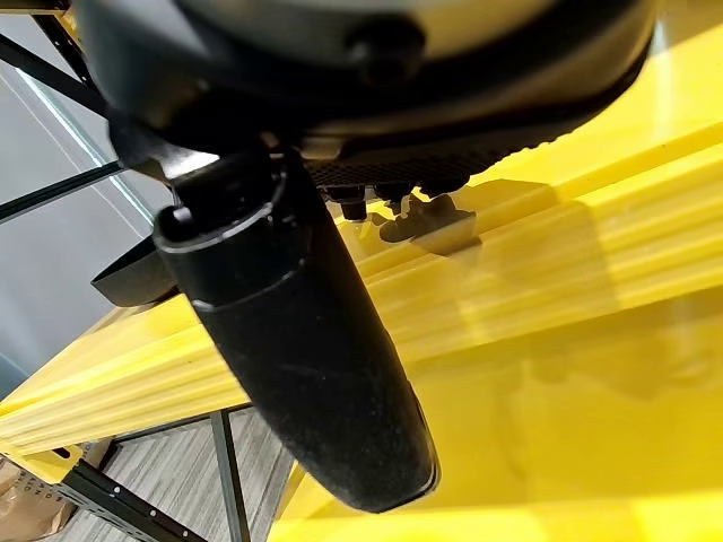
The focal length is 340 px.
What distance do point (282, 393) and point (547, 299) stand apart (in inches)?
3.46

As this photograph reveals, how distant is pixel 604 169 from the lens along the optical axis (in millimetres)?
99

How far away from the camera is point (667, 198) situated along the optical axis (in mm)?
90

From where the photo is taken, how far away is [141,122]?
0.174 ft

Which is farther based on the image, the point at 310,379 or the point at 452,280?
the point at 452,280

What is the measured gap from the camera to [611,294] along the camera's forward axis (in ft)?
0.34

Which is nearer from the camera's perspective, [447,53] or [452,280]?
[447,53]

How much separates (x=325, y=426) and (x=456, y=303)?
67 mm

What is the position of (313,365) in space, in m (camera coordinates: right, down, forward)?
(-0.009, 0.016, 0.063)

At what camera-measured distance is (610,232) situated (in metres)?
0.10

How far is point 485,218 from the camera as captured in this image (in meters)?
0.11

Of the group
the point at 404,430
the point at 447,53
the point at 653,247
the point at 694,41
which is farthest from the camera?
the point at 694,41

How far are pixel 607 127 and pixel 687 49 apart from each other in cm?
7.4

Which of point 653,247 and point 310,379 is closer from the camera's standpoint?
point 310,379

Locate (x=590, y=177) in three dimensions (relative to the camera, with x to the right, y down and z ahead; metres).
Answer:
(0.068, -0.030, 0.101)

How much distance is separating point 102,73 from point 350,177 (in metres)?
0.04

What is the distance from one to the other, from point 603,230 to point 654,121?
4.3 centimetres

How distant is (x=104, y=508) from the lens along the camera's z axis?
1.606 ft

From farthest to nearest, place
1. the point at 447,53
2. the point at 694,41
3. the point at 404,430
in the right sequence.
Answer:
1. the point at 694,41
2. the point at 404,430
3. the point at 447,53

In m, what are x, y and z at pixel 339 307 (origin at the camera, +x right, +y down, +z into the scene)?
(-0.004, 0.005, 0.061)

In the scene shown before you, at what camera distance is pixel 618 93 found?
0.05m

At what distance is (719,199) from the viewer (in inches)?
3.40

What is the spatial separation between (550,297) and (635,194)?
0.04 metres
